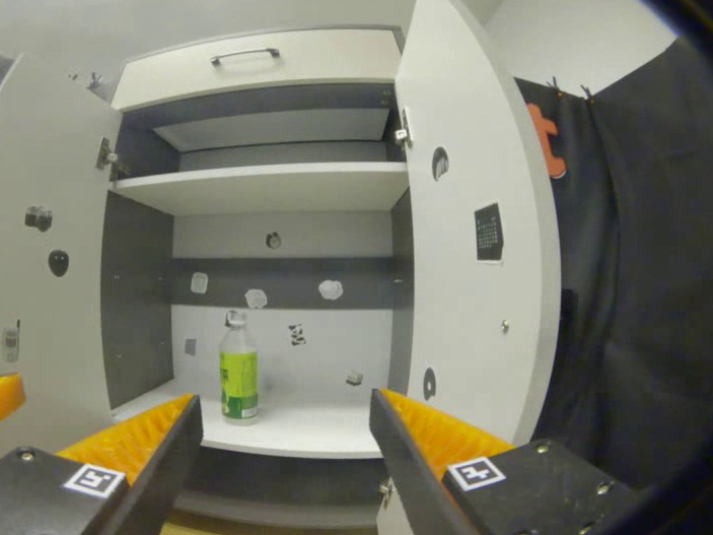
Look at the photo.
| larger camera distance point <128, 147> or point <279, 372> | Point <279, 372>. |
| closest to lens, point <202, 397> or point <544, 166> | Point <544, 166>. |
| distance camera to point <341, 160> | 0.70 m. |
| point <244, 408> distance from viewpoint | 0.49 m. |
| estimated depth of point <89, 226> | 0.35 m. |
